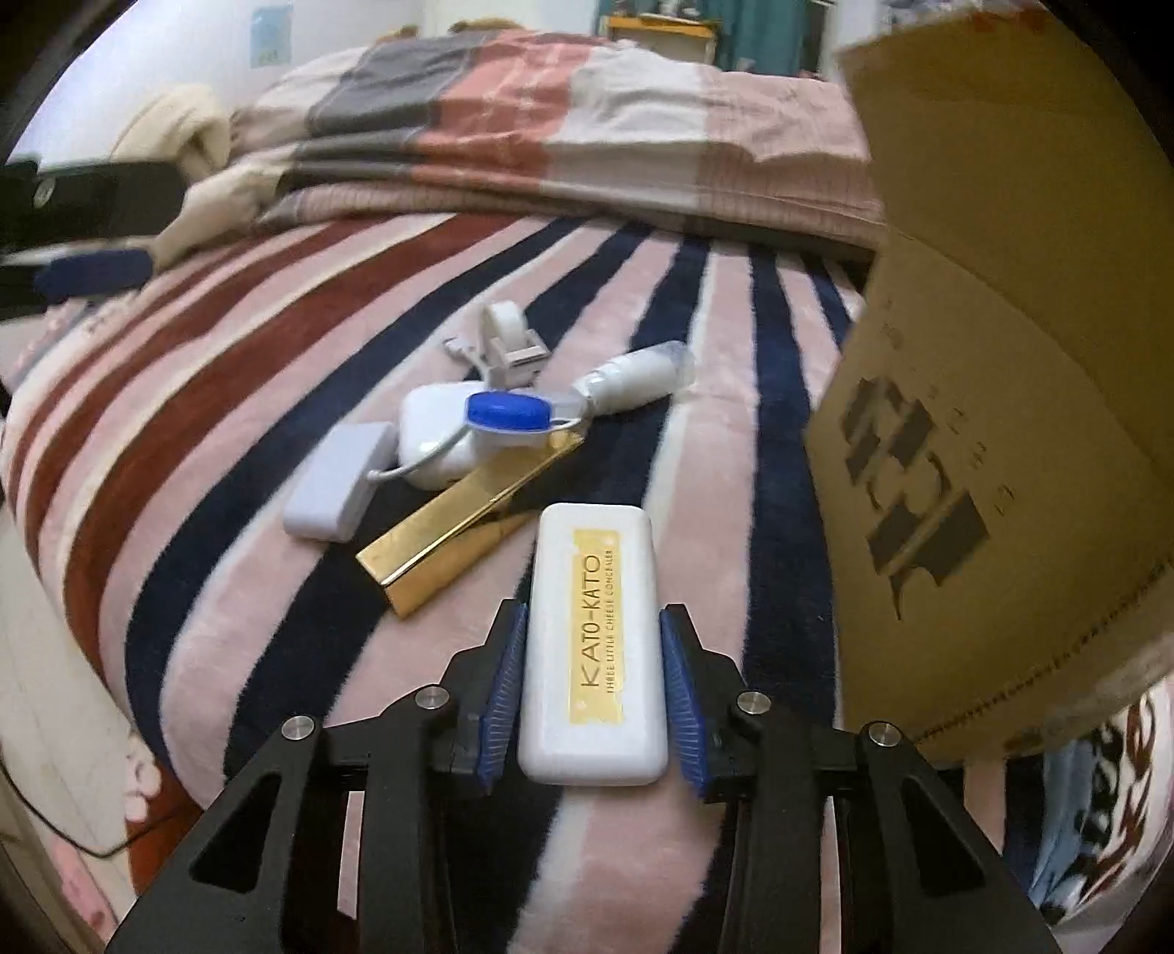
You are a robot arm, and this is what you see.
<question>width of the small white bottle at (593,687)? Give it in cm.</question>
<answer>3 centimeters</answer>
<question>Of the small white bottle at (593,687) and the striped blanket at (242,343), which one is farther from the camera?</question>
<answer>the striped blanket</answer>
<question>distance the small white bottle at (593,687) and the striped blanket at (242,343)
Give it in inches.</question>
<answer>12 inches</answer>
